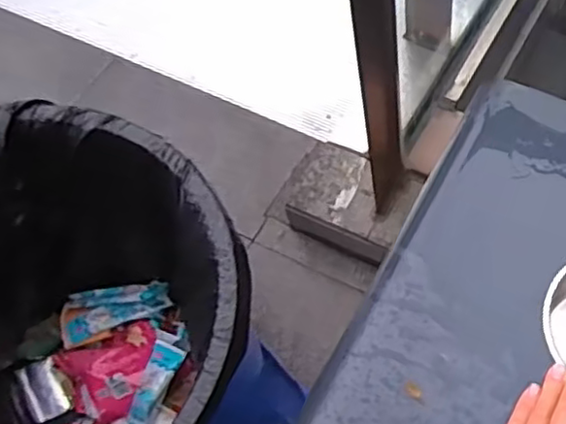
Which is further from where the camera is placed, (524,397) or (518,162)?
(518,162)

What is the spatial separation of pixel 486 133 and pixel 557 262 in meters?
0.140

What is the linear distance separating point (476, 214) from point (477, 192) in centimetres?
2.2

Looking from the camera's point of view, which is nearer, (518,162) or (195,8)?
(518,162)

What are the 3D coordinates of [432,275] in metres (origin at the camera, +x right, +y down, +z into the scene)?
(0.117, 0.049, 0.503)

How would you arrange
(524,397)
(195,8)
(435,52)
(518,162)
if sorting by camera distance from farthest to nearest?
1. (195,8)
2. (435,52)
3. (518,162)
4. (524,397)

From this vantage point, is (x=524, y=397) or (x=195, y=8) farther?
(x=195, y=8)

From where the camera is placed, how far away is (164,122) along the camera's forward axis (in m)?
1.707

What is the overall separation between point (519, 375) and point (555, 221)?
0.431ft

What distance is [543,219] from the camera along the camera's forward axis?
19.85 inches

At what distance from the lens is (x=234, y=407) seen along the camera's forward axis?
1.175 m

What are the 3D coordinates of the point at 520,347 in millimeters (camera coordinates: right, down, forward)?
(172, 98, 455)

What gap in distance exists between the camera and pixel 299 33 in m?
2.108

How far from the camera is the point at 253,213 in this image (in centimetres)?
158.5

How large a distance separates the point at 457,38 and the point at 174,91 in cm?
68.3

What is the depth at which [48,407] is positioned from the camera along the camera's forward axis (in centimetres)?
118.0

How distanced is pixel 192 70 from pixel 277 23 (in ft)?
1.445

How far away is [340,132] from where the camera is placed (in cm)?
162.8

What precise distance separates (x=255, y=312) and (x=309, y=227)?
0.718ft

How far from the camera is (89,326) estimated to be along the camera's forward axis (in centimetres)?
119.4

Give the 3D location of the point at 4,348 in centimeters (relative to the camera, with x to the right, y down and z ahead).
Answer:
(-37.9, 19.8, 106.2)

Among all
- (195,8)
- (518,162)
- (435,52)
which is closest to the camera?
(518,162)

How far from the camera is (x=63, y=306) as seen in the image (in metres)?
1.190
